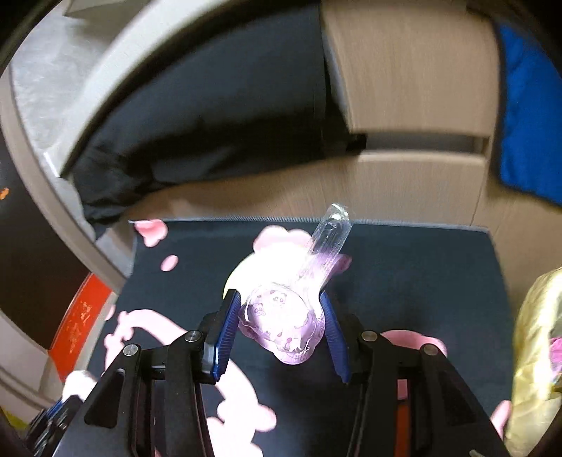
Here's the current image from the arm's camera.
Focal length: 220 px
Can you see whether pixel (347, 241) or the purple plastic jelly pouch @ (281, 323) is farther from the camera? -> I think pixel (347, 241).
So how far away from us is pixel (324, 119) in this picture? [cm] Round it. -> Looks like 15 cm.
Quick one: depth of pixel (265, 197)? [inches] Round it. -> About 11 in.
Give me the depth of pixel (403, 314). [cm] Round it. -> The depth is 17 cm.
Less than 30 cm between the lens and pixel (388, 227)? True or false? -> true
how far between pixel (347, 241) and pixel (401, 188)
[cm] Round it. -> Best guess: 9 cm.
